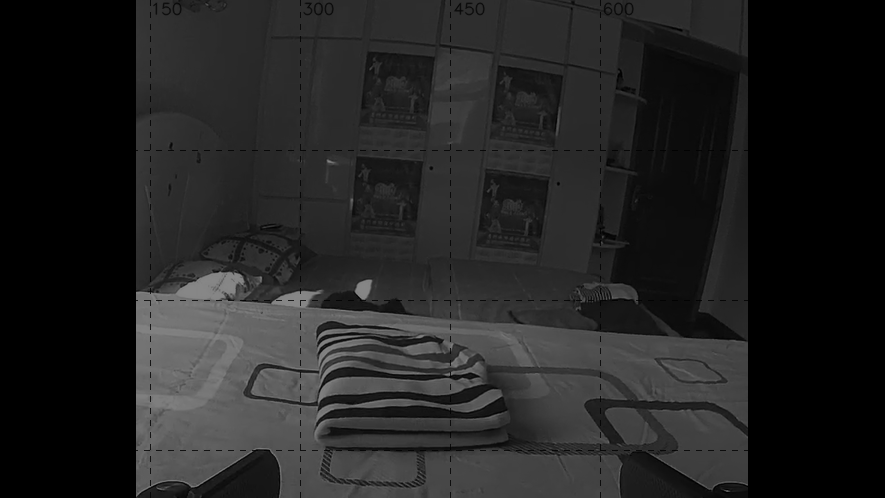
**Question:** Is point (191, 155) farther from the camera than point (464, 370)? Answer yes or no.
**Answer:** Yes

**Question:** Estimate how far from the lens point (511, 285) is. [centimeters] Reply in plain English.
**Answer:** Roughly 223.7 cm.

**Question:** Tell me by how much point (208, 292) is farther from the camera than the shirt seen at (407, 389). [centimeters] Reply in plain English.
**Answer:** Estimated 89.0 cm.

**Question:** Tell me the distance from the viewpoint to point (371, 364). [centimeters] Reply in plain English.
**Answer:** It's 64.4 cm away.

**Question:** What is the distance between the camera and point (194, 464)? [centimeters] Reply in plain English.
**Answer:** Around 47.3 cm.

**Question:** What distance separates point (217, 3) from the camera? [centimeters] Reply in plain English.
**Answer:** Point (217, 3) sits about 183.9 cm away.

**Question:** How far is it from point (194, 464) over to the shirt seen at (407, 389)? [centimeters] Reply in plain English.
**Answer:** Straight line: 26.1 cm.

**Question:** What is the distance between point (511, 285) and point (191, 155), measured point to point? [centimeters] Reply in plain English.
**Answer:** It comes to 145.1 cm.

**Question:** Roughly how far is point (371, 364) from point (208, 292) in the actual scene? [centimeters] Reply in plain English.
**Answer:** About 105.0 cm.

